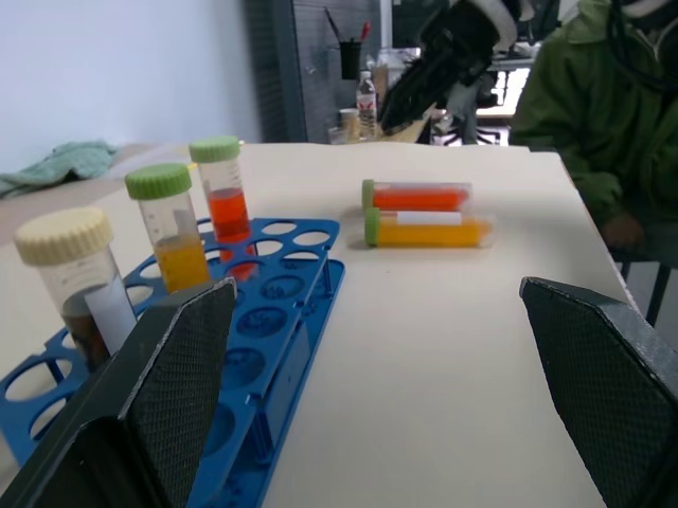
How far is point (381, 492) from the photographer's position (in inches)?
7.09

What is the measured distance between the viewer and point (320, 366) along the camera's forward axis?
256 mm

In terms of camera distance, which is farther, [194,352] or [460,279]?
[460,279]

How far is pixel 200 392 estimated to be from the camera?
0.077 meters

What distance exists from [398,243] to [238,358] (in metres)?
0.218

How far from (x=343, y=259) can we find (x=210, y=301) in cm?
29.3

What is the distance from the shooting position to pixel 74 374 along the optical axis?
194 mm

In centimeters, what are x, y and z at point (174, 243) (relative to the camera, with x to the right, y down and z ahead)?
(-9.7, -0.6, 24.0)

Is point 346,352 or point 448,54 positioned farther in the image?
point 448,54

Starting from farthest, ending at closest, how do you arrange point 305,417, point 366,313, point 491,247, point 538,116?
point 538,116
point 491,247
point 366,313
point 305,417

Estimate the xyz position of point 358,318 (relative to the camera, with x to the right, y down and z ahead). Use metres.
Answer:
(0.012, 0.046, 0.296)

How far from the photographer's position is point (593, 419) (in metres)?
0.073

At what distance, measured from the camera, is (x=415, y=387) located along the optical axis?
23.3cm

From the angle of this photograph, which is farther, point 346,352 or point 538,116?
point 538,116

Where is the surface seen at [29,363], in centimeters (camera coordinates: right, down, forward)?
(-15.8, 5.6, 20.6)

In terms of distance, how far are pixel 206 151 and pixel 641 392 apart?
275 mm

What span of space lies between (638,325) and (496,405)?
16.6 cm

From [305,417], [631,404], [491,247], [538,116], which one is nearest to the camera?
[631,404]

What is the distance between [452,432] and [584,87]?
876 mm

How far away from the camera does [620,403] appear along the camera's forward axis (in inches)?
2.59

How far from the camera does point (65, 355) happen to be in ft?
0.680

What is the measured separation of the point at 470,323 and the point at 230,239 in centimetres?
18.5

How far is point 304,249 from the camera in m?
0.296
